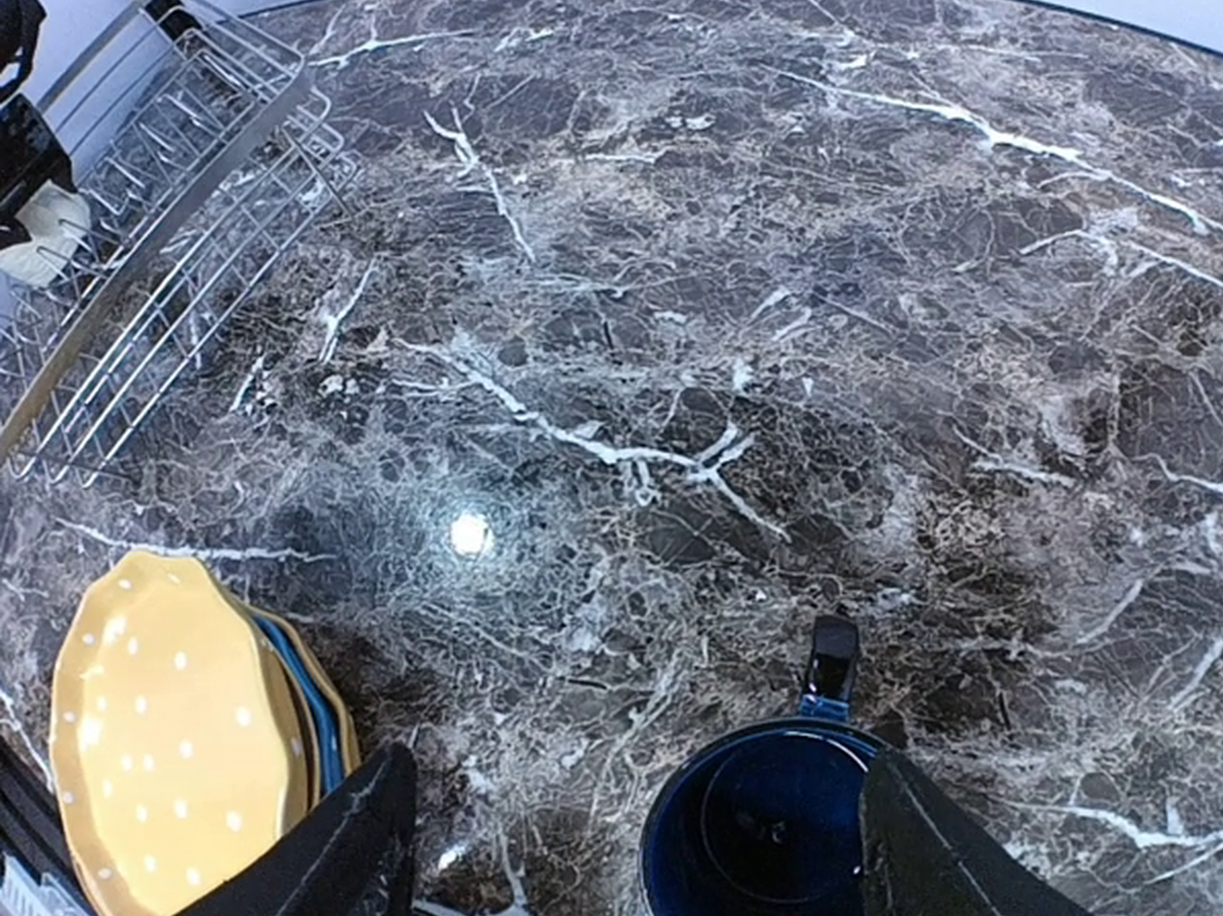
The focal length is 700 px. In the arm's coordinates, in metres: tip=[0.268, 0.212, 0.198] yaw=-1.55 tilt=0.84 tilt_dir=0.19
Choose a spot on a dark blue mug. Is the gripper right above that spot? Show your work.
Dark blue mug: at (752, 826)
Going straight down, the gripper lands at: (710, 744)
Error right in the image ≈ 0.009 m
Error up in the image ≈ -0.039 m
Image right, in the arm's axes = (cos(yaw), sin(yaw)) = (cos(-1.55), sin(-1.55)) = (0.021, -1.000)
Image up, in the arm's axes = (-sin(yaw), cos(yaw)) = (1.000, 0.021)
Move = error right * image right + error up * image up = 0.009 * (0.021, -1.000) + (-0.039) * (1.000, 0.021) = (-0.039, -0.010) m
New position = tip + move = (0.268, 0.212) + (-0.039, -0.010) = (0.229, 0.202) m
Length of the move = sqrt((-0.039)^2 + (-0.010)^2) = 0.040 m
Lined up (within 0.02 m)? 0.040 >= 0.02, so no
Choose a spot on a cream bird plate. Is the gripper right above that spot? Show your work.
Cream bird plate: at (175, 730)
Going straight down, the gripper lands at: (710, 744)
Error right in the image ≈ -0.239 m
Error up in the image ≈ -0.017 m
Image right, in the arm's axes = (cos(yaw), sin(yaw)) = (cos(-1.55), sin(-1.55)) = (0.021, -1.000)
Image up, in the arm's axes = (-sin(yaw), cos(yaw)) = (1.000, 0.021)
Move = error right * image right + error up * image up = -0.239 * (0.021, -1.000) + (-0.017) * (1.000, 0.021) = (-0.022, 0.239) m
New position = tip + move = (0.268, 0.212) + (-0.022, 0.239) = (0.246, 0.451) m
Length of the move = sqrt((-0.022)^2 + 0.239^2) = 0.240 m
Lined up (within 0.02 m)? 0.240 >= 0.02, so no
